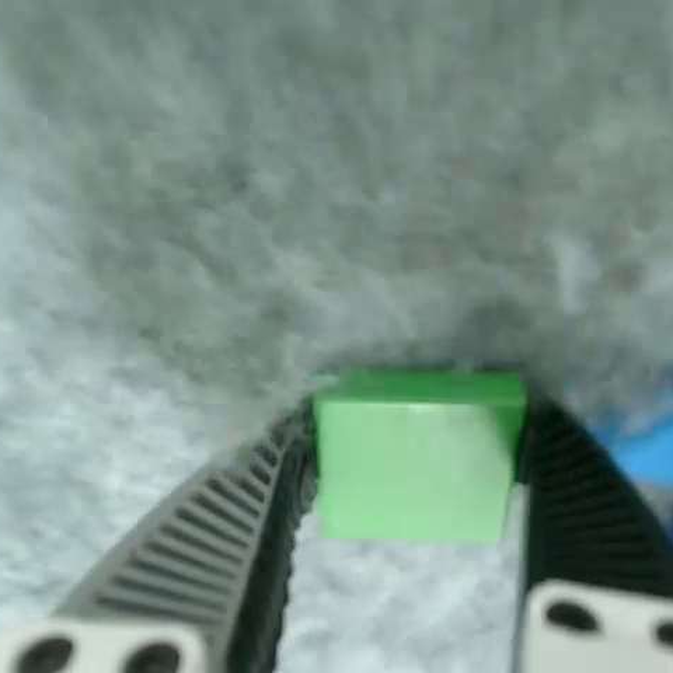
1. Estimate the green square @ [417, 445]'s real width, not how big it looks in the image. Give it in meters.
About 0.033 meters
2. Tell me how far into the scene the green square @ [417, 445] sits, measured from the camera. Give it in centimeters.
About 10.5 centimeters
